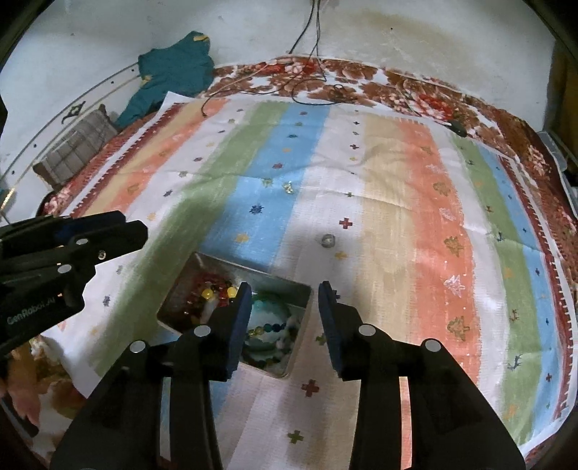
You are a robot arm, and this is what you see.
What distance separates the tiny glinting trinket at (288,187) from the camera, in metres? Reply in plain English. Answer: Its depth is about 0.376 m.
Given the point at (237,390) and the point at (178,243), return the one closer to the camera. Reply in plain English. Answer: The point at (237,390) is in front.
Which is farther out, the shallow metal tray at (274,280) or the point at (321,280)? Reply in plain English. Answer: The point at (321,280) lies farther out.
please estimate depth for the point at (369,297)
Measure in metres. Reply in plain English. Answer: That's 0.258 m.
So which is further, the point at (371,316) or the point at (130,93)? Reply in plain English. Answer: It would be the point at (130,93).
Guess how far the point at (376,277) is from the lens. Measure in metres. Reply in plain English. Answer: Depth: 0.273 m.
